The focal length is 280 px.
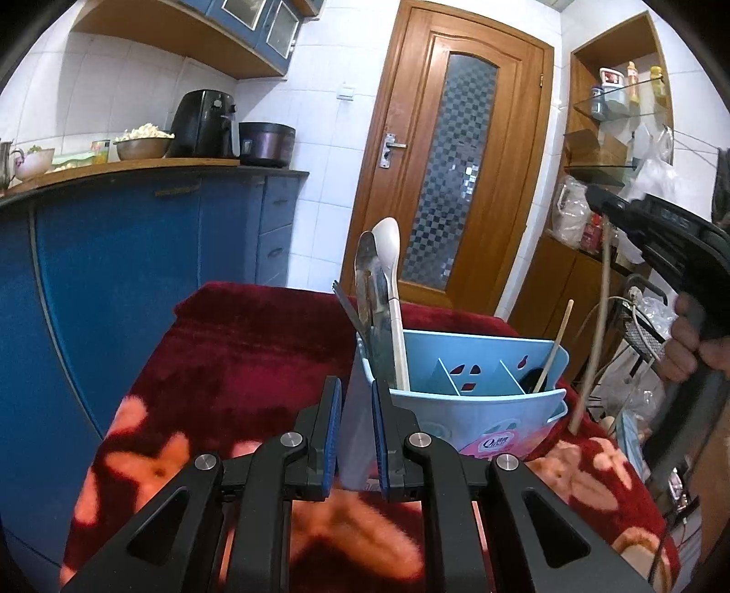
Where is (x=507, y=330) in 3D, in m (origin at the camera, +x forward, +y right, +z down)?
(0.488, 0.284, 0.035)

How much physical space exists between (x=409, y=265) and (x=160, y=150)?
1212 mm

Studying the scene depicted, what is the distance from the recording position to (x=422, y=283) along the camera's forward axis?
144.8cm

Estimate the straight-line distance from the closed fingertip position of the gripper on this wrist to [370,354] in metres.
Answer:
0.030

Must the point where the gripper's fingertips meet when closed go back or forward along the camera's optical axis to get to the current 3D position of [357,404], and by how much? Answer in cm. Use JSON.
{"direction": "forward", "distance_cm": 2.9}

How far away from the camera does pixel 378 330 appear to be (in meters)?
0.163

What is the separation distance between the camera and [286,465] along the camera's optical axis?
0.223 feet

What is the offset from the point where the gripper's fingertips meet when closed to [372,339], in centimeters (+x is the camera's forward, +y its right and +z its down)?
(3.1, 0.8, -1.9)

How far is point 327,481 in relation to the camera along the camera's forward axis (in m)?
0.067

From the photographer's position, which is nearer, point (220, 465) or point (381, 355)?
point (220, 465)

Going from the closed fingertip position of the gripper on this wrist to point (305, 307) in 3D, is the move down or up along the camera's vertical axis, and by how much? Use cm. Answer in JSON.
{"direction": "up", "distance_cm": 4.2}

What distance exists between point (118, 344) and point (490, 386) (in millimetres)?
660

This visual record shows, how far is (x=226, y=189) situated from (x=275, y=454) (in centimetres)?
84.0

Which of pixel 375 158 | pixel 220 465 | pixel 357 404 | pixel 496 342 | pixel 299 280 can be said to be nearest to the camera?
pixel 220 465

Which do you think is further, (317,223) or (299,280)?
(299,280)

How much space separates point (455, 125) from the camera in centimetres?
107.3

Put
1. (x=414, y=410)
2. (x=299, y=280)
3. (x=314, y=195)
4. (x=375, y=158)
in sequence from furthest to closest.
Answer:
(x=299, y=280) > (x=314, y=195) > (x=375, y=158) > (x=414, y=410)

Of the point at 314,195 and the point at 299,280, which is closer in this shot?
the point at 314,195

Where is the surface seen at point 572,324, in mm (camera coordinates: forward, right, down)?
(773, 744, 41)

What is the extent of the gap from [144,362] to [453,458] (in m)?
0.721

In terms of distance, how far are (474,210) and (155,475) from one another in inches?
56.99

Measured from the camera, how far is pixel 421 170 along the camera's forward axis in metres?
1.197

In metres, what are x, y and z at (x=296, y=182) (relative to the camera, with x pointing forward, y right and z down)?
(1.231, -0.299, -0.626)

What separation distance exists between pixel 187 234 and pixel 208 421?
574 mm

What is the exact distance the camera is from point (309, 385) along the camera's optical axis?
272 millimetres

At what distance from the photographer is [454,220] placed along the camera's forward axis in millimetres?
1283

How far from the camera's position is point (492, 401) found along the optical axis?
13.9 cm
